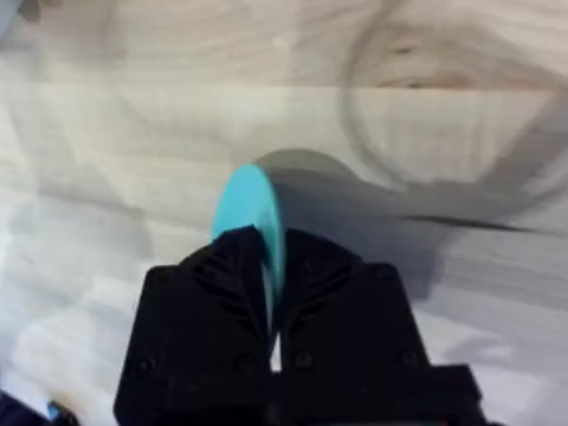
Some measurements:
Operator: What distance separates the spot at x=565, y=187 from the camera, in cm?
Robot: 17.3 centimeters
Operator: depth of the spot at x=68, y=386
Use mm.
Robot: 463 millimeters
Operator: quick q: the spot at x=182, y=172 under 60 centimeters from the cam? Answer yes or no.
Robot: yes
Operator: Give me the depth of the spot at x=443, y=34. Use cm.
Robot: 17.3 centimeters
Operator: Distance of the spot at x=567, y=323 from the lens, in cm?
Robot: 19.3 centimeters
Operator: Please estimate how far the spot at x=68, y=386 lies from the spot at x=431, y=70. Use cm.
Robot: 47.7 centimeters
